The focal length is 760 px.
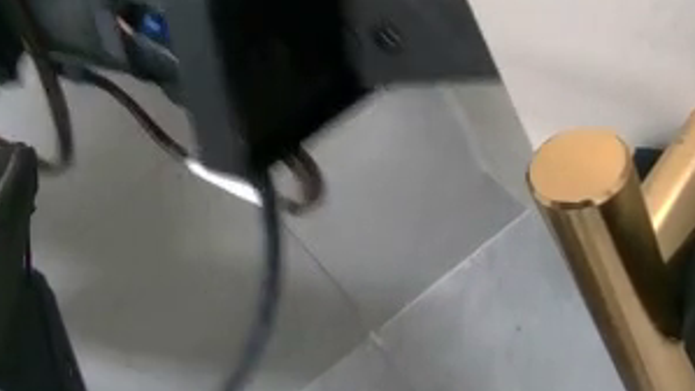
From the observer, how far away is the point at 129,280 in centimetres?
80.2

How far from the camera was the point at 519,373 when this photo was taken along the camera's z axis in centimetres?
82.5

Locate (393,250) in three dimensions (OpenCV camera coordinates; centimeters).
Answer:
(5.1, 6.2, 87.9)

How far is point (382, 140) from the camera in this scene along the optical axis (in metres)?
0.81

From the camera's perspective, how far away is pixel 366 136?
808mm

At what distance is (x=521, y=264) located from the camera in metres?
0.89

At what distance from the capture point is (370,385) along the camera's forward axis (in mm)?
903

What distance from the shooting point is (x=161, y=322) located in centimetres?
84.4

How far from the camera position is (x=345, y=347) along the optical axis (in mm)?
937

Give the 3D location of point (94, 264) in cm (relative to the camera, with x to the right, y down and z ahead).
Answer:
(-26.6, 7.1, 77.8)

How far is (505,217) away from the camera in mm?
918
